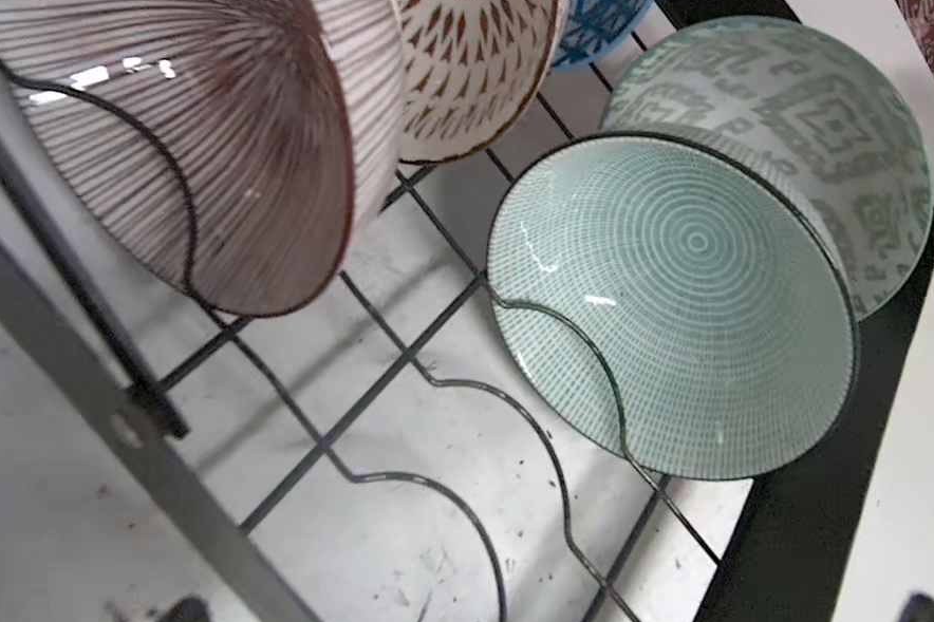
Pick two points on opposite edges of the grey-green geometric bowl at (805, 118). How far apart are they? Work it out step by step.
True span ≈ 10.8 cm
Edges: (661, 40), (927, 236)
Apparent span = sqrt((927 - 661)^2 + (236 - 40)^2) = 330 px
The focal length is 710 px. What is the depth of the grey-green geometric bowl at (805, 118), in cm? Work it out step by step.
Distance = focal length * true span / apparent span = 710 * 10.8 / 330 = 23.2 cm
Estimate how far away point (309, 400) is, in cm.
21.0
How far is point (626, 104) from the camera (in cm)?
25.7
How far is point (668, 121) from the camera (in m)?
0.260
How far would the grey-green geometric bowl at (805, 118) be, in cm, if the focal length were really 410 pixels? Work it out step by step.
Distance = focal length * true span / apparent span = 410 * 10.8 / 330 = 13.4 cm
